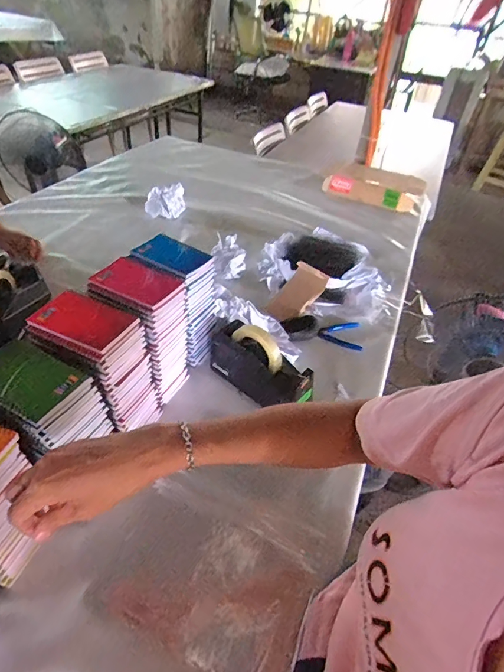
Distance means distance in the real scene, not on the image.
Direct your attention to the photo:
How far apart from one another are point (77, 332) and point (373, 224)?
1.032m

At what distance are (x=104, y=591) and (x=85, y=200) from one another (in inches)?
44.21

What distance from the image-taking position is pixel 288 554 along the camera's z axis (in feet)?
1.876

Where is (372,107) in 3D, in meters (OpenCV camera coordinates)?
(0.419, -0.799, 1.416)

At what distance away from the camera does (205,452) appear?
0.364 m

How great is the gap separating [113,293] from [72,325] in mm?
93

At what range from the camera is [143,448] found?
0.354 meters

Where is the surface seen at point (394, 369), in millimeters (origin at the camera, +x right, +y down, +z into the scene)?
(430, 102, 1224)

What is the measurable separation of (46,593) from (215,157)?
61.87 inches

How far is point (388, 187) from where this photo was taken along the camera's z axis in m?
1.357

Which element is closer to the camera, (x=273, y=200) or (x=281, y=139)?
(x=273, y=200)

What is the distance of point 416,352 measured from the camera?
1122mm

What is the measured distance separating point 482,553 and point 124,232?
3.634ft

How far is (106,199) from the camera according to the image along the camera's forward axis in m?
1.272

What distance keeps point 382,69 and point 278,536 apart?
4.730ft

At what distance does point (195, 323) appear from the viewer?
29.73 inches

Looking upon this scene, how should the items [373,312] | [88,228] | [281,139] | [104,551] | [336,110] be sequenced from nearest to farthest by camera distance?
[104,551], [373,312], [88,228], [281,139], [336,110]

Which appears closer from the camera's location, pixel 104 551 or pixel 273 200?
pixel 104 551

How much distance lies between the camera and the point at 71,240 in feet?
3.740

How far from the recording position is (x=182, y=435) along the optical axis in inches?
14.44

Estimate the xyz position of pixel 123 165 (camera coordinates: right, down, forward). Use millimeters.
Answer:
(-485, -640, 1525)

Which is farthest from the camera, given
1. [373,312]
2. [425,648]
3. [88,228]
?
[88,228]

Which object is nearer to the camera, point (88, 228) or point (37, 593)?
point (37, 593)
